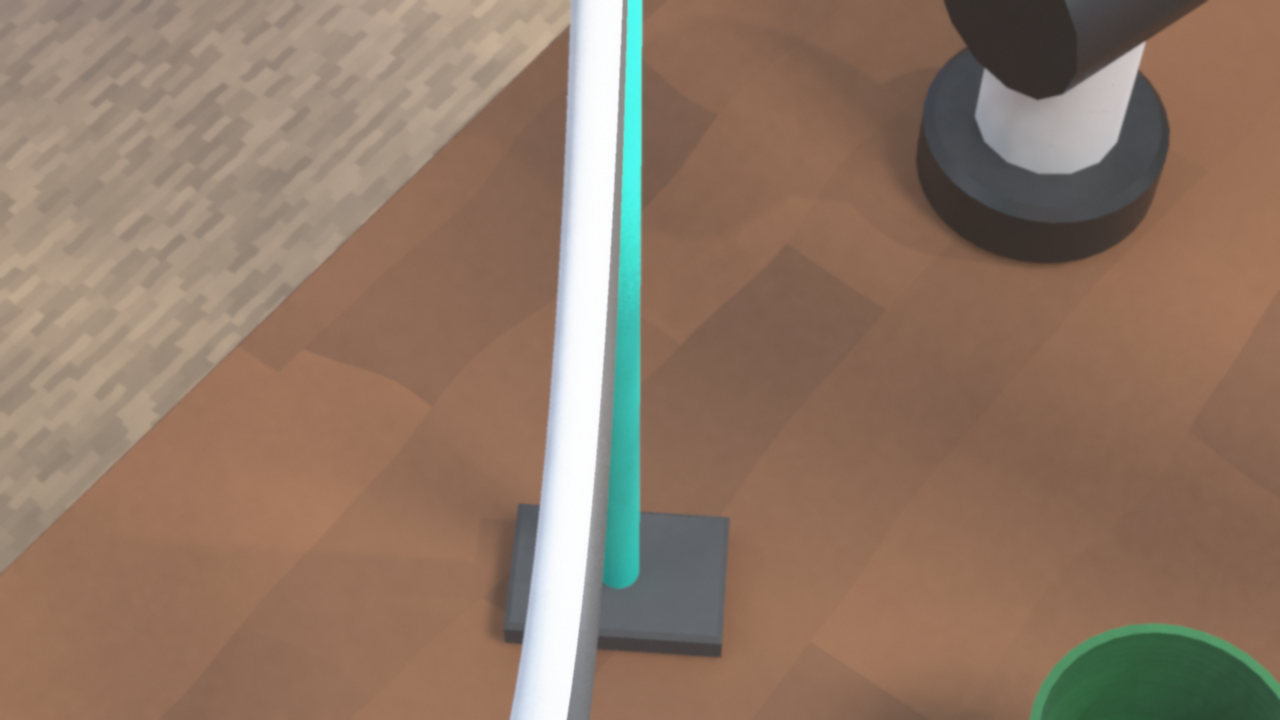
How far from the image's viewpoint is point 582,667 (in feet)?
1.799

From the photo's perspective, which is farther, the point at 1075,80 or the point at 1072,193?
the point at 1072,193

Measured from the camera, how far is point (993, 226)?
0.879m

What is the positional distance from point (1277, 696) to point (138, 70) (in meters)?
1.345

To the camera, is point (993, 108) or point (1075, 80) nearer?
point (1075, 80)

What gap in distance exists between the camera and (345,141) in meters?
1.795

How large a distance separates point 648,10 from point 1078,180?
204 millimetres

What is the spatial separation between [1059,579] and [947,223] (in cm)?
15.7

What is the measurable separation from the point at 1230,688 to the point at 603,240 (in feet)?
0.944

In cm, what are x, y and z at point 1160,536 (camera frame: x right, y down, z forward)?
(18.9, 6.4, 83.0)

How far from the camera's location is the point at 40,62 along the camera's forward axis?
1838 mm

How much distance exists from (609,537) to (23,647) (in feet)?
0.702

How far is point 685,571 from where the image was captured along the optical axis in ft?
2.640

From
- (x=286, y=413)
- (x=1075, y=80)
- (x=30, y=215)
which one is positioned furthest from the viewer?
(x=30, y=215)

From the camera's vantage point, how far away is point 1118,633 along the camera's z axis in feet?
2.240

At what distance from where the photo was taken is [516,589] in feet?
2.627

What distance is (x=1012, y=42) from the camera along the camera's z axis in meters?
0.807

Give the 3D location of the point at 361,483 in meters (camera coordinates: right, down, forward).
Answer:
(-0.103, 0.045, 0.841)

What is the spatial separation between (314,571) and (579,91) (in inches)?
14.25

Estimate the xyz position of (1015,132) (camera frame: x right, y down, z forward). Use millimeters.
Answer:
(142, -86, 862)

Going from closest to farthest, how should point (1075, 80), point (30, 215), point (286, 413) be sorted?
1. point (1075, 80)
2. point (286, 413)
3. point (30, 215)

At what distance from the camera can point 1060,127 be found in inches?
33.50
